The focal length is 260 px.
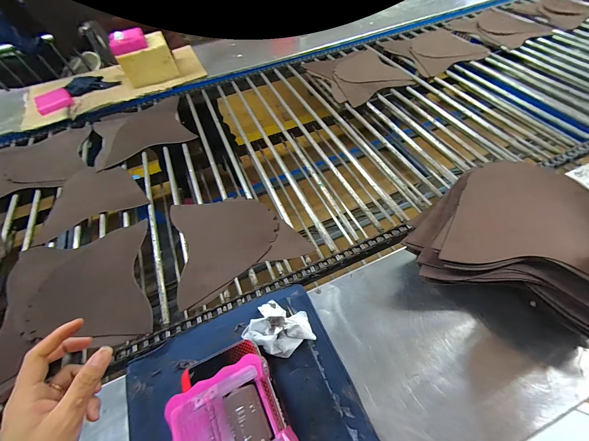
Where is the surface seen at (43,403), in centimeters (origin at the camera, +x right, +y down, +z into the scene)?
(-21.6, 15.8, 22.1)

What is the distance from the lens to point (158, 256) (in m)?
0.547

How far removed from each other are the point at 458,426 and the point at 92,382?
441 mm

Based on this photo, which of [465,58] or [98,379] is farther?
[465,58]

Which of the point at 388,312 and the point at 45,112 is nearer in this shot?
the point at 388,312

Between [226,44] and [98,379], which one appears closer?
[98,379]

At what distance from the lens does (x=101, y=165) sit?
2.359 feet

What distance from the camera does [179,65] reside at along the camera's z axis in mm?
994

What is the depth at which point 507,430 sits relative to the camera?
1.099ft

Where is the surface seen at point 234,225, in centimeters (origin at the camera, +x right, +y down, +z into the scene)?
(-14.8, 1.2, 62.9)

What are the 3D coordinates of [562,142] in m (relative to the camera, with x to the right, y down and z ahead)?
(0.685, -0.200, 0.655)

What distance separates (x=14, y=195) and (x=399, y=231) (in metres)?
0.972

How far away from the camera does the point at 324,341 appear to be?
1.355ft

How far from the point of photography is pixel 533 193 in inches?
16.52

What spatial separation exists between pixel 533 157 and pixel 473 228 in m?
0.425

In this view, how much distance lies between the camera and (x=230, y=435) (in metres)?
0.252

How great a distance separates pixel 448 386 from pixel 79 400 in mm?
446

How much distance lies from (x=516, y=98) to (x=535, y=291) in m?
0.706

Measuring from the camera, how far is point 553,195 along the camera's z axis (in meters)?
0.413

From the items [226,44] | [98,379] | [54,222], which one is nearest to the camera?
[98,379]

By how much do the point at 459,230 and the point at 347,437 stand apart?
33.5cm

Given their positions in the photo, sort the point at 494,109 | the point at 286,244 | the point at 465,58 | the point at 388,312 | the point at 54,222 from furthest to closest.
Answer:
the point at 465,58, the point at 494,109, the point at 54,222, the point at 286,244, the point at 388,312

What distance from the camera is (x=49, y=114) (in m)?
0.840
